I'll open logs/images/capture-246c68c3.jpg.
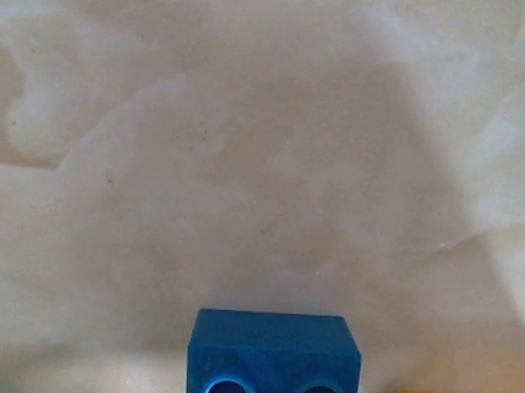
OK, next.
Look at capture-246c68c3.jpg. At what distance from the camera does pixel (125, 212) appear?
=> 10.8 cm
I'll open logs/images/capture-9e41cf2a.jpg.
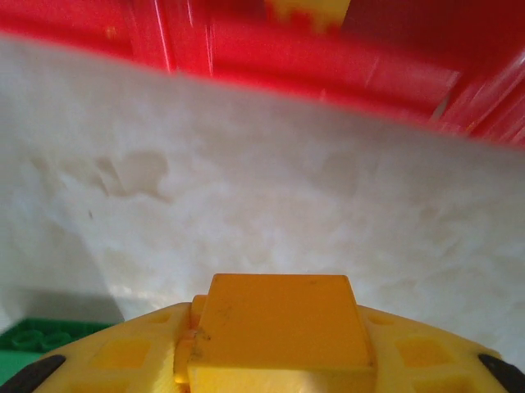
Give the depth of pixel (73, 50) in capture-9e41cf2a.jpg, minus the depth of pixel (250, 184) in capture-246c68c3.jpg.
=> 5.4 cm
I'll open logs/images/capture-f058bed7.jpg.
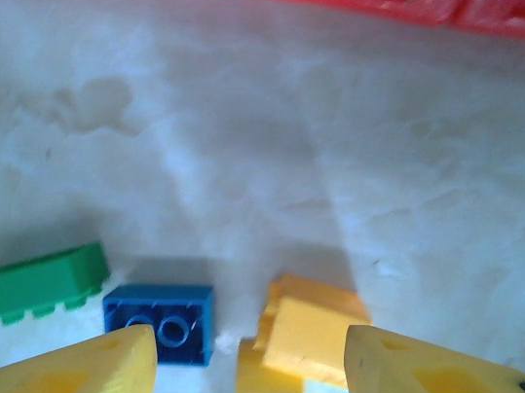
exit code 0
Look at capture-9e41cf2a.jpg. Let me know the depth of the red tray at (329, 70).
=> 11.9 cm
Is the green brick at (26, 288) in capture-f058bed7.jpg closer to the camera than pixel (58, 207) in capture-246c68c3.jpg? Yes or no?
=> No
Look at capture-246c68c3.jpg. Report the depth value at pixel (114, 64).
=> 10.4 cm
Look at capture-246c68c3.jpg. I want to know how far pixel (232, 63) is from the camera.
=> 10.5 cm
